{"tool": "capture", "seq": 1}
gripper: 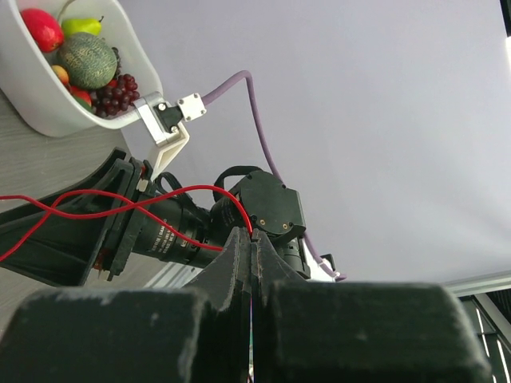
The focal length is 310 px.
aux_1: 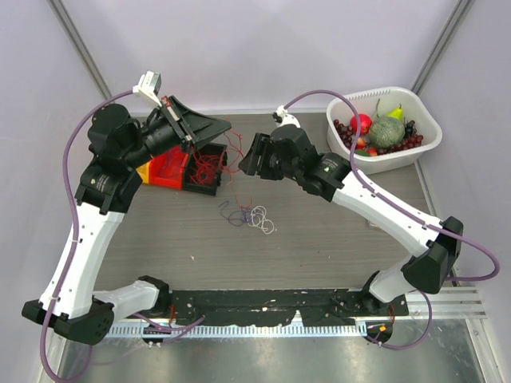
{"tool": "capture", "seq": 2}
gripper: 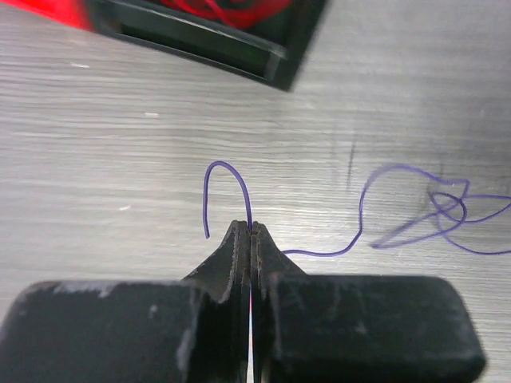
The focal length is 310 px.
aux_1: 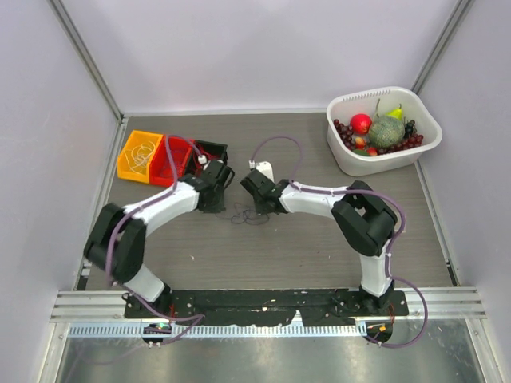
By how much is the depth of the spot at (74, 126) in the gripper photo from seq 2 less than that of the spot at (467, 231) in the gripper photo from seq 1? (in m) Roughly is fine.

0.53 meters

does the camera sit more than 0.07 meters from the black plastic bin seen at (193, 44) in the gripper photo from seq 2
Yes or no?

yes

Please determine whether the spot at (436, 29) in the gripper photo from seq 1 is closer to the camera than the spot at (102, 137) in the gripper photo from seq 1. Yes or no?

yes

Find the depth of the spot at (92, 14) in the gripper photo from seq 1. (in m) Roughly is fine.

approximately 0.72 meters

